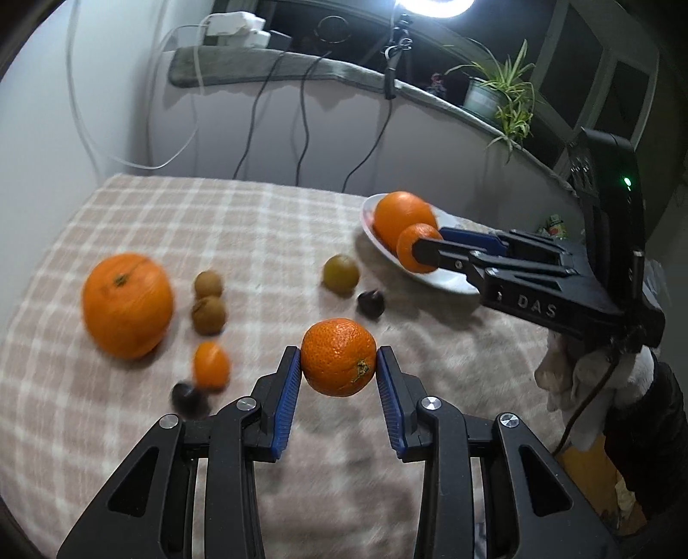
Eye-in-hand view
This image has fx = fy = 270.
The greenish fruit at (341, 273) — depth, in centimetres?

Approximately 22.3 cm.

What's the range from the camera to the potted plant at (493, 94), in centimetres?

Approximately 44.7 cm.

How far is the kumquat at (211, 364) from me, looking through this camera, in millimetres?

Approximately 138 mm.

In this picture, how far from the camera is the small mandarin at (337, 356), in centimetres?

Approximately 10.4 cm.

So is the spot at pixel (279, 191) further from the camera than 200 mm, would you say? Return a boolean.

True

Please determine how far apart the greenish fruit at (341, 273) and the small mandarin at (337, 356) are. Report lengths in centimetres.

Approximately 12.5 cm.

